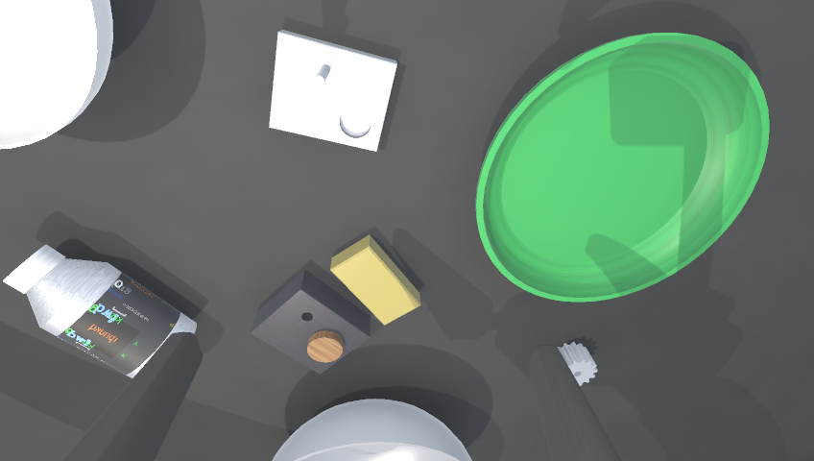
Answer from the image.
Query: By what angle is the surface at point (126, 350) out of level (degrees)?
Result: 22
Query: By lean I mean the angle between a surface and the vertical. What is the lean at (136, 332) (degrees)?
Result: 41
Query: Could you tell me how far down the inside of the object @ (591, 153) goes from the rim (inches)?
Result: 0.8
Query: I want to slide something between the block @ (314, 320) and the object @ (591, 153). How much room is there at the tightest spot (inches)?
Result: 4.4
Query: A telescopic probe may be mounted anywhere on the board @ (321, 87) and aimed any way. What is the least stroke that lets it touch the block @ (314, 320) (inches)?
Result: 4.2
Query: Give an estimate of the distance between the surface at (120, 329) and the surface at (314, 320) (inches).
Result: 4.9
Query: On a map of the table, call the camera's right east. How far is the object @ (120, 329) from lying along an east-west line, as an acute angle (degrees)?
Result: 53
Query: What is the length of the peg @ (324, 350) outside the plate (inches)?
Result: 0.3
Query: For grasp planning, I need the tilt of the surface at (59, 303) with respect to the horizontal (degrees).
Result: 41
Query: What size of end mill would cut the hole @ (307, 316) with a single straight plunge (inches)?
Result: 0.3
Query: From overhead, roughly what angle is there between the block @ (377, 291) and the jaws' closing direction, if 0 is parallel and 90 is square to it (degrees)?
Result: 54
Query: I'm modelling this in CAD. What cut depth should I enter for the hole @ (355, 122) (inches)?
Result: 0.2
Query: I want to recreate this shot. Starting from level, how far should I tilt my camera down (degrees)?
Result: 59
